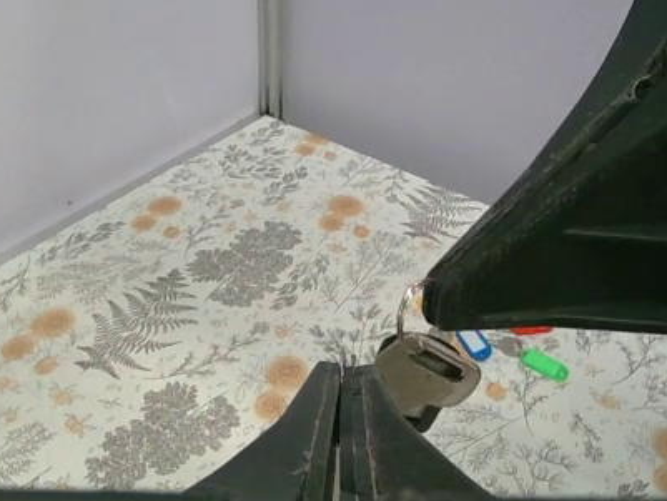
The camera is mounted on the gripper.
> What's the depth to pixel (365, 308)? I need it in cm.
67.5 cm
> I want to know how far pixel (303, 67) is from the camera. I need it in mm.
973 mm
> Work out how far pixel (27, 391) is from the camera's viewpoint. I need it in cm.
57.0 cm
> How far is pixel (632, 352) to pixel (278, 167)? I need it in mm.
496 mm
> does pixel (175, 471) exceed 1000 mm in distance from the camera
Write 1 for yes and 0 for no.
0
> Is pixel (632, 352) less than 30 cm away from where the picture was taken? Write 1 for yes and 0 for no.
0
